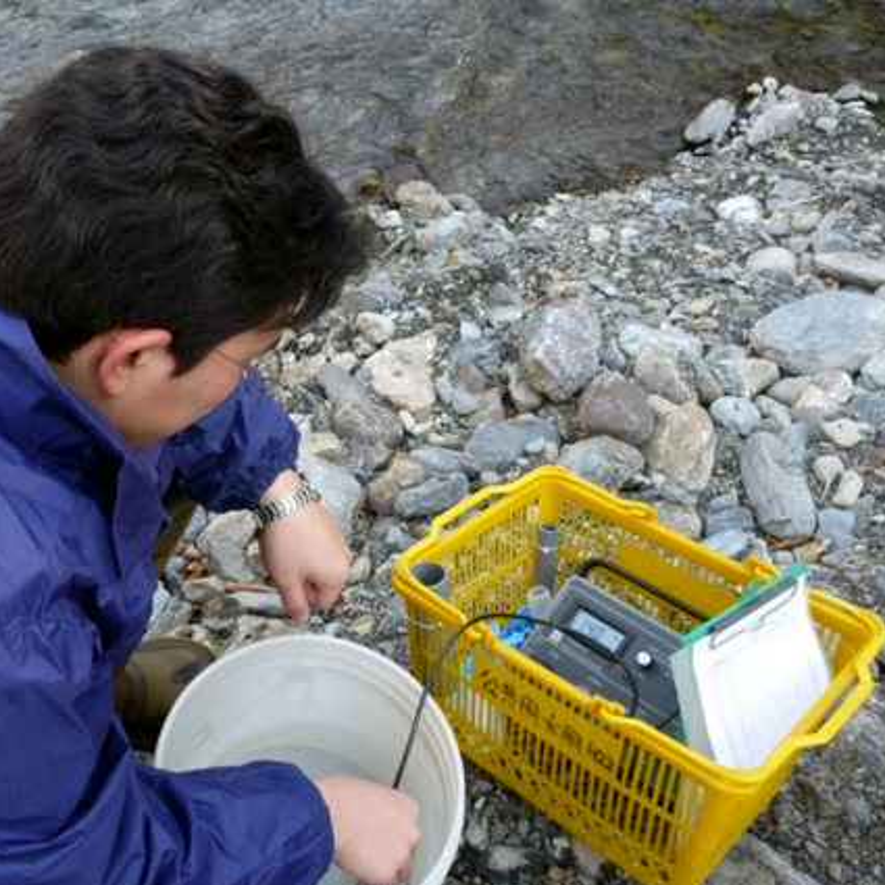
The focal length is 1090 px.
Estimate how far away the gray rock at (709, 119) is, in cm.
458.6
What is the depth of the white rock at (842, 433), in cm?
252.0
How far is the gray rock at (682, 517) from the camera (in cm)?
235.5
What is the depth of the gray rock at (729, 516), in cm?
238.5
